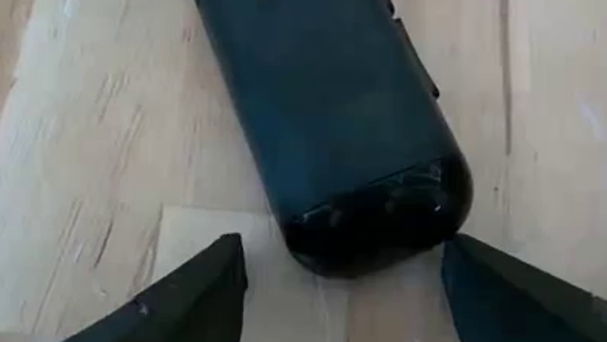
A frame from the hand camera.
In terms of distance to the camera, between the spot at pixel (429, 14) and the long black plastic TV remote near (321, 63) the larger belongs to the spot at pixel (429, 14).
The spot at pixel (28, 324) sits 110mm from the camera.
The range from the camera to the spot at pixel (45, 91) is 126mm.
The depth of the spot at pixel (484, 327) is 87mm.
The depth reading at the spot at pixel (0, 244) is 115mm.
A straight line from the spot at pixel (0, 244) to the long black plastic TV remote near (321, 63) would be 84mm long.
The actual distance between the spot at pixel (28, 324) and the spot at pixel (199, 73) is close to 70mm.
